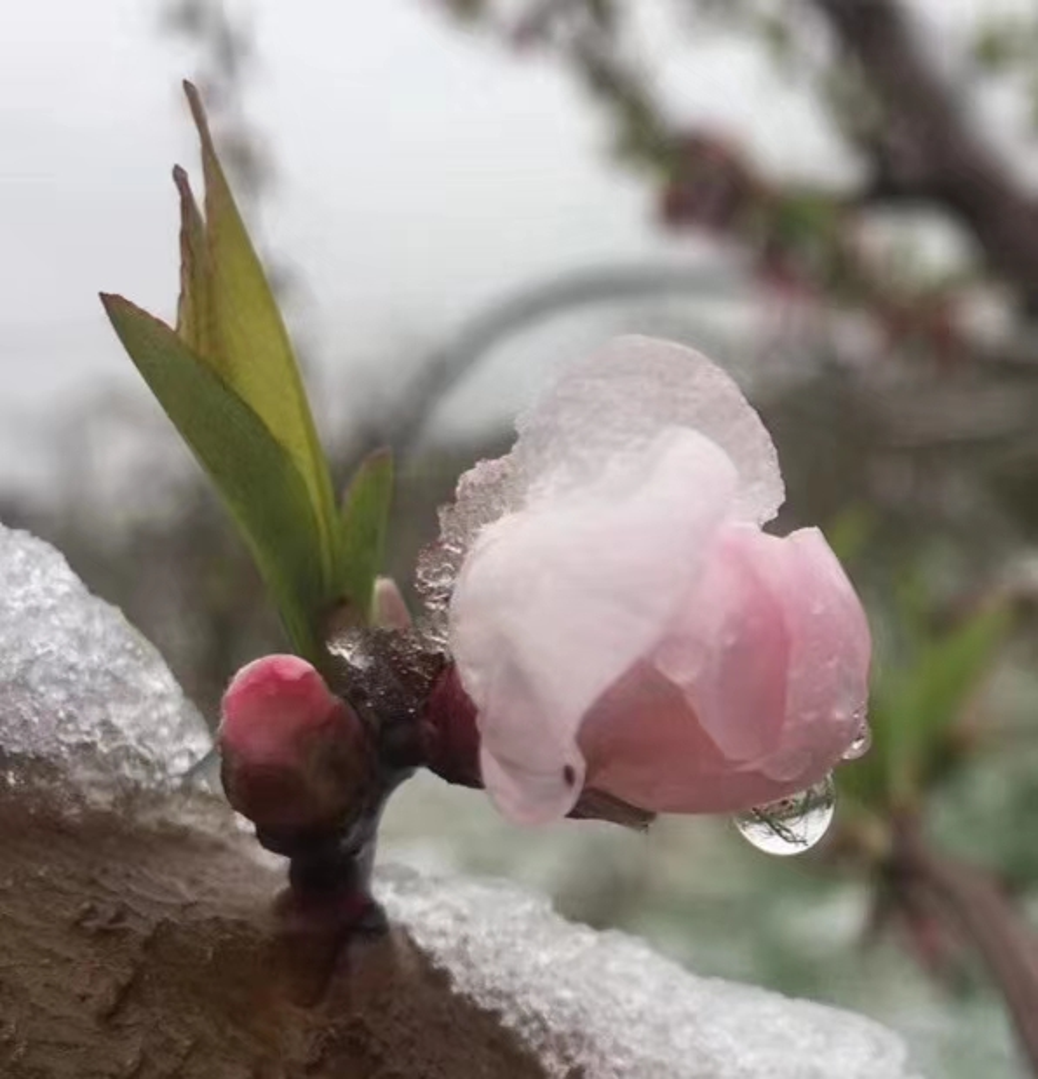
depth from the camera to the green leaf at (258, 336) 10.0 cm
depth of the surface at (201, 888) 9.5 cm
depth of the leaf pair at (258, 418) 9.6 cm
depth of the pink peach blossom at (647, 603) 7.9 cm
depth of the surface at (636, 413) 8.7 cm
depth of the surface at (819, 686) 8.4 cm
